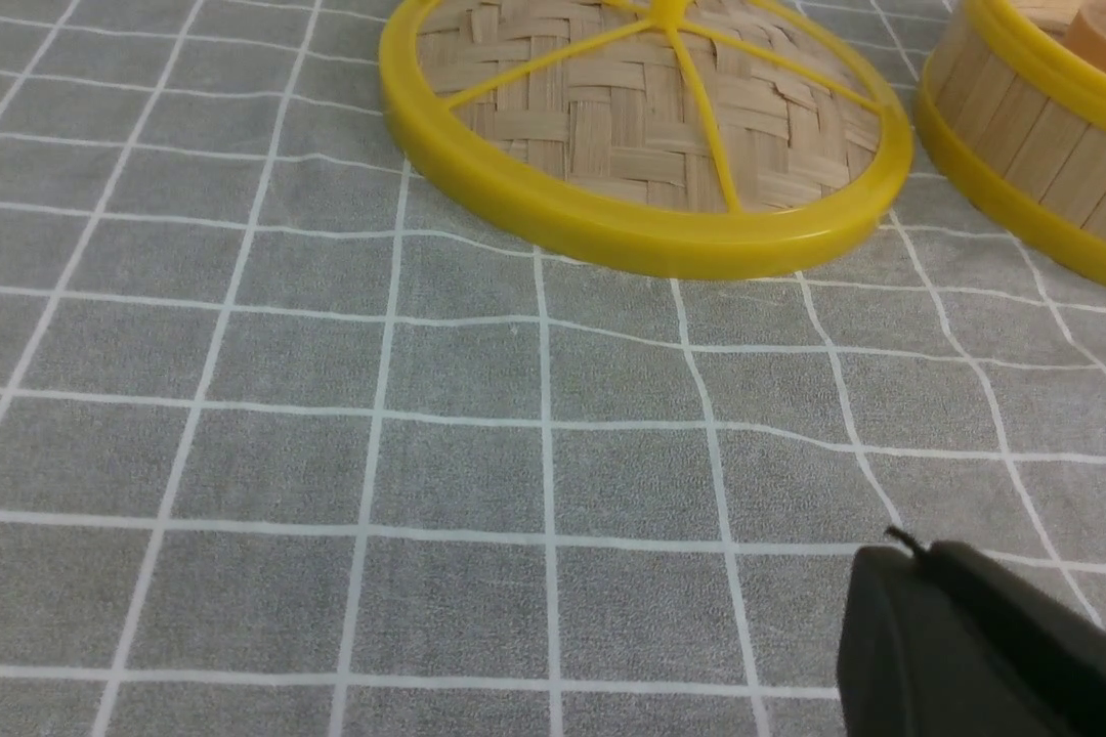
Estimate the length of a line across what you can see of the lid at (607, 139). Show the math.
Physical span ~ 20.9 cm
Edge pixels: (395, 139), (912, 139)
Span in pixels = 912 - 395 = 517 px
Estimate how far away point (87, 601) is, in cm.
20.7
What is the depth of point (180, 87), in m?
0.352
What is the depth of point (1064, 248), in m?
0.361
